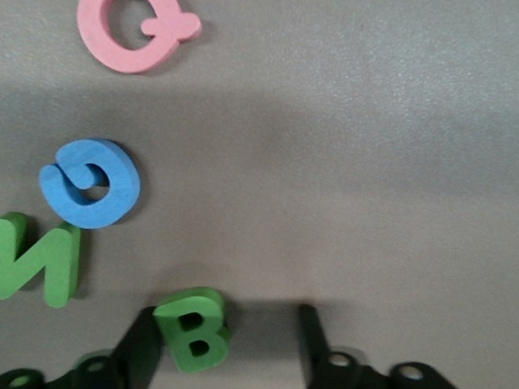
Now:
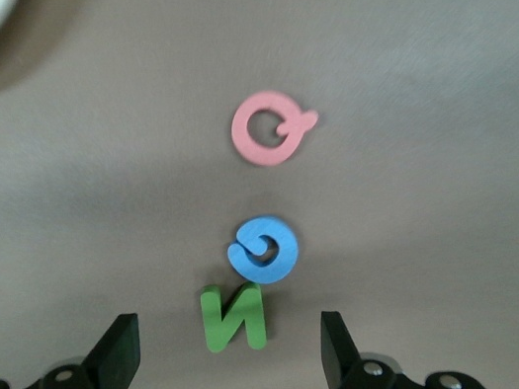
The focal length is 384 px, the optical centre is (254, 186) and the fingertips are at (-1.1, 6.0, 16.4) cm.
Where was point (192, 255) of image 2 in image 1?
out of view
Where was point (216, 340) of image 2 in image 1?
[3, 284]
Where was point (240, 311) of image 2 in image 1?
[42, 254]
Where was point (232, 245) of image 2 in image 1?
[48, 166]
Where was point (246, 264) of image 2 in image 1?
[61, 196]
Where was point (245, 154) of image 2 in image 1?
[90, 47]
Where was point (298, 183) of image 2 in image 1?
[160, 108]
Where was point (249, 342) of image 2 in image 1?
[46, 296]
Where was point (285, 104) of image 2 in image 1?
out of view
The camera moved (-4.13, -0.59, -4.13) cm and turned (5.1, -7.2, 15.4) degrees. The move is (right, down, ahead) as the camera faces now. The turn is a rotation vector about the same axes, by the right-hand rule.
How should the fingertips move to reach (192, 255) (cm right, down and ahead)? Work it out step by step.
In image 1: out of view, so can't triangulate
Depth by eye ~ 18.7 cm
Right of the camera = (x - centre x) * depth / focal length = (192 - 254) * 18.7 / 384 = -3.0 cm
Down from the camera = (y - centre y) * depth / focal length = (255 - 186) * 18.7 / 384 = 3.4 cm
From the fingertips = (right, down, depth) - fingertips = (-3.0, 3.4, 18.7) - (-1.1, 6.0, 16.4) = (-1.9, -2.6, 2.3) cm
Would closing now pinch that exact spot? no
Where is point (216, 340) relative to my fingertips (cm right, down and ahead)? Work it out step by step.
In image 1: (3, 284)
Lens distortion: small
Without the rotation = (3, 284) rotated by (-5.1, 7.2, -15.4) degrees = (97, 369)
Shift in x = 97 - 216 = -119 px
Pixels from centre = 97 - 254 = -157 px
Depth = (focal length * move right - pixels from centre * move ahead) / shift = (384 * (-4.13) - (-157) * (-4.13)) / (-119) = (-1585.92 - 648.41) / (-119) = -2234.33 / (-119) = 18.8 cm
Right of the camera = (x - centre x) * depth / focal length = (216 - 254) * 18.8 / 384 = -1.9 cm
Down from the camera = (y - centre y) * depth / focal length = (340 - 186) * 18.8 / 384 = 7.5 cm
From the fingertips = (right, down, depth) - fingertips = (-1.9, 7.5, 18.8) - (-1.1, 6.0, 16.4) = (-0.8, 1.5, 2.4) cm
Would closing now pinch that exact spot? no
